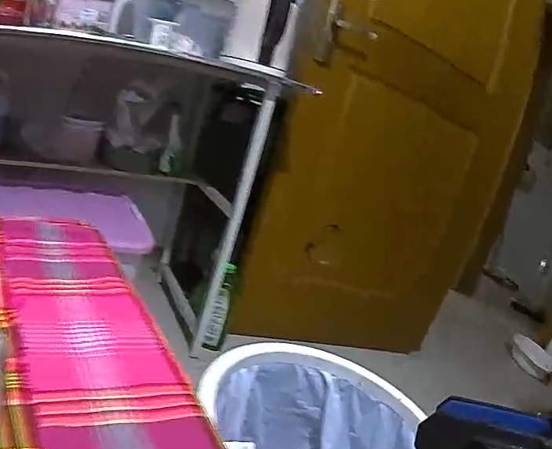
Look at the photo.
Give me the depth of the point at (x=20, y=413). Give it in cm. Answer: 21.5
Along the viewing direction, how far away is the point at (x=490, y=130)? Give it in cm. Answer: 150.7
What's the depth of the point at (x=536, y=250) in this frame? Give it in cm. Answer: 326.4
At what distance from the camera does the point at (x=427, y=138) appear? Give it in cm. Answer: 141.7
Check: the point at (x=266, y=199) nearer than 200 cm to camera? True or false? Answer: True
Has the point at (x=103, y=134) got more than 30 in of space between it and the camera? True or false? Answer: True
